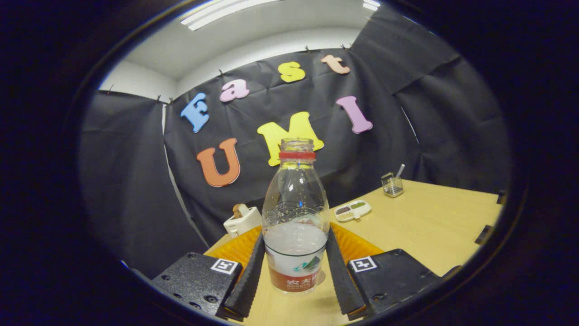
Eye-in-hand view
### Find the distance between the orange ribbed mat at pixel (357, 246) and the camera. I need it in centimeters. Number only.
9.0

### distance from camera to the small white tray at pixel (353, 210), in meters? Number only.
0.550

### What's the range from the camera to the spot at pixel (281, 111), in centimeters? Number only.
88.0

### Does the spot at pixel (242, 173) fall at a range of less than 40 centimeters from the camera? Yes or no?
no

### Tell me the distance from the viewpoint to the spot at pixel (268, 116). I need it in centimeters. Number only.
88.1

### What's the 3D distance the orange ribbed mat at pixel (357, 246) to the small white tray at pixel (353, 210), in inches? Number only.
20.3

